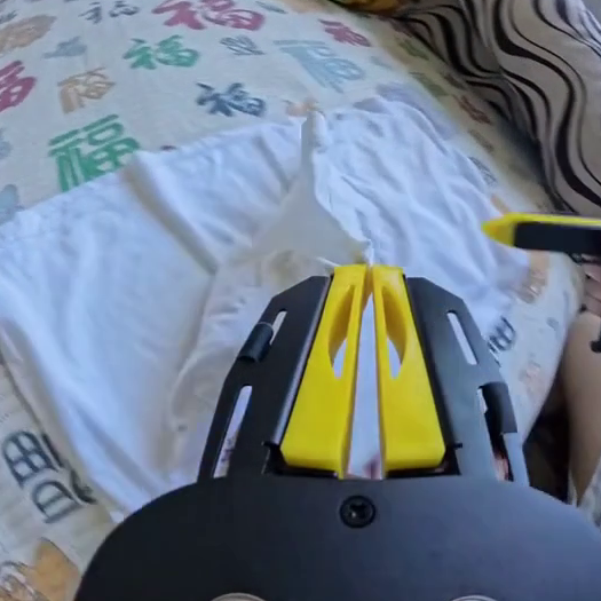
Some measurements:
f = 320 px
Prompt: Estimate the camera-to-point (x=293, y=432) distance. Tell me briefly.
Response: It's 0.071 metres away.

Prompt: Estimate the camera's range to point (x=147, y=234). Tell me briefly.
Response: About 0.273 metres from the camera.

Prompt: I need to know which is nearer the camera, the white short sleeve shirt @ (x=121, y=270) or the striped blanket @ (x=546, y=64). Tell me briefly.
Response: It looks like the white short sleeve shirt is nearer.

